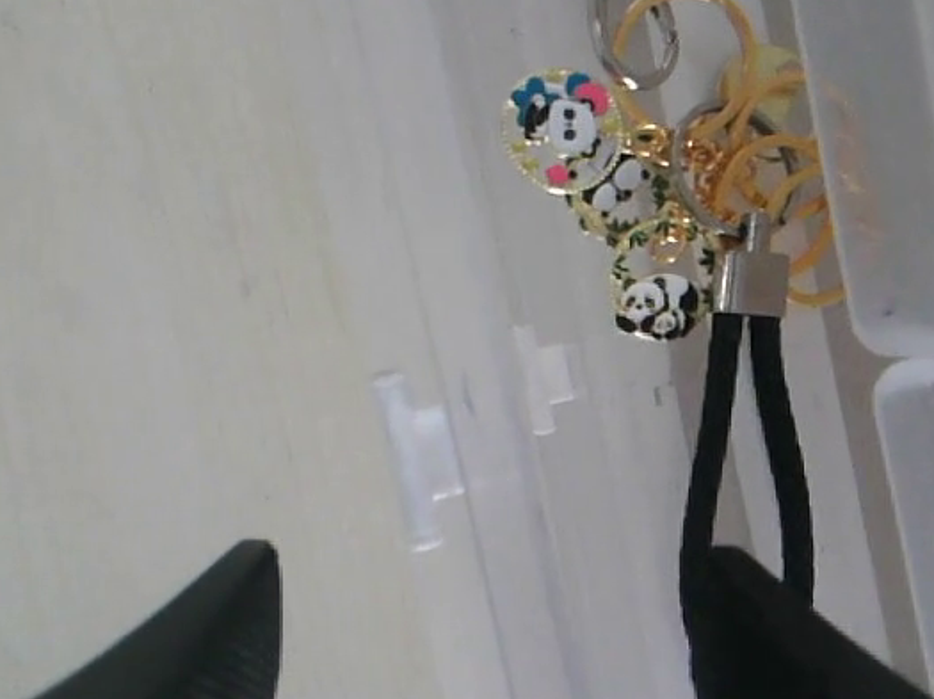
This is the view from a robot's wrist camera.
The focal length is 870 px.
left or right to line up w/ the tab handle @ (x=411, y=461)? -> Left
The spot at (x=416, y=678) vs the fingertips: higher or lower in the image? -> Lower
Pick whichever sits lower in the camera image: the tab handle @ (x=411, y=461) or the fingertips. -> The fingertips
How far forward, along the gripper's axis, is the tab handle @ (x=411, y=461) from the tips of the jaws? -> 0.121 m
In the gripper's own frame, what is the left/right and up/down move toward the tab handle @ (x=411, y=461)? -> Left: 0.025 m, down: 0.038 m
